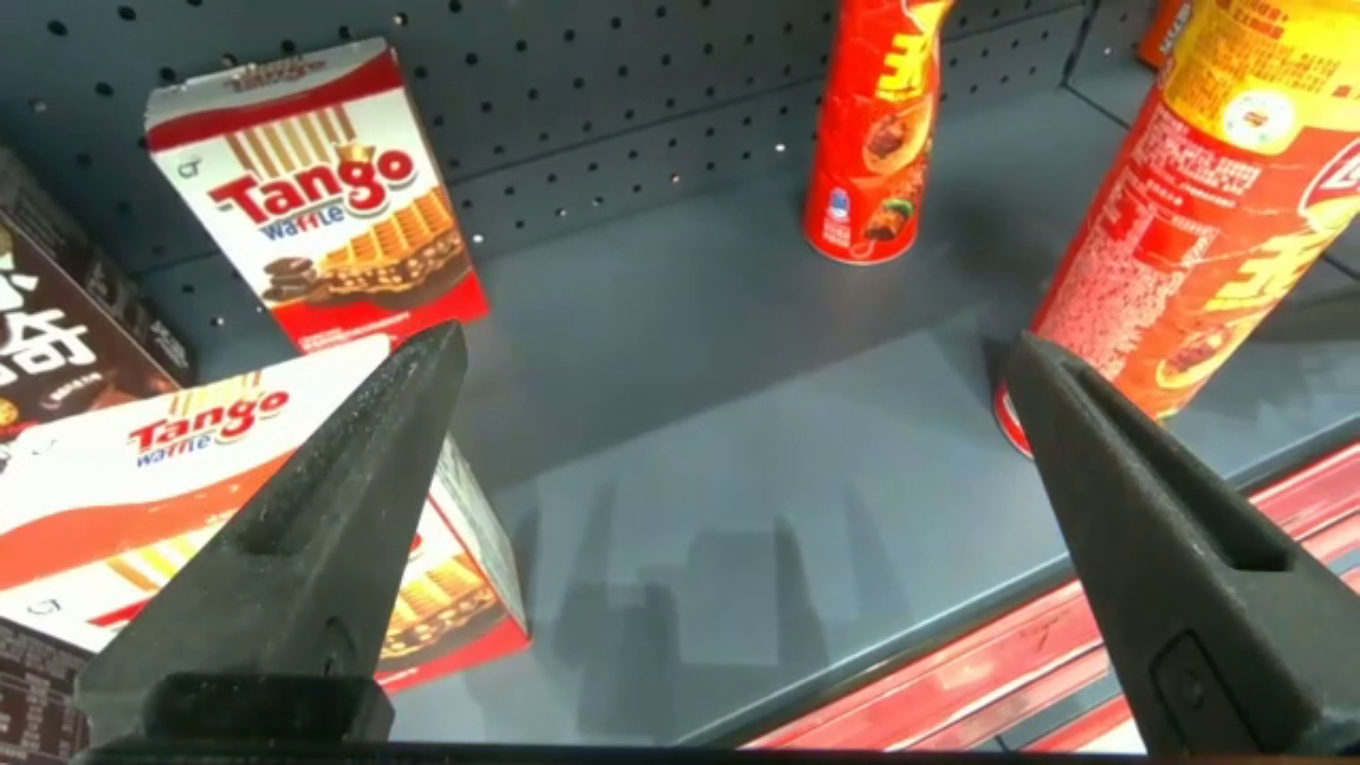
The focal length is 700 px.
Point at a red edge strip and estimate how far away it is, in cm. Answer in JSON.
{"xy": [974, 687], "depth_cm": 28.6}
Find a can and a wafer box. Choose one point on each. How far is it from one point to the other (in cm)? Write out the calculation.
Can: pixel (861, 215), depth ≈ 37.1 cm
Wafer box: pixel (285, 139), depth ≈ 27.8 cm
Gap across the image ≈ 25.4 cm
Depth gap = 37.1 - 27.8 = 9.3 cm
Distance = √(gap across the image² + depth gap²) = √(25.4² + 9.3²) = 27.0 cm
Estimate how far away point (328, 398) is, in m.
0.173
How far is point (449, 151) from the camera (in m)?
0.364
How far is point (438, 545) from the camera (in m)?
0.195
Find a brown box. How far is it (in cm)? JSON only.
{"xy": [92, 351], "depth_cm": 31.1}
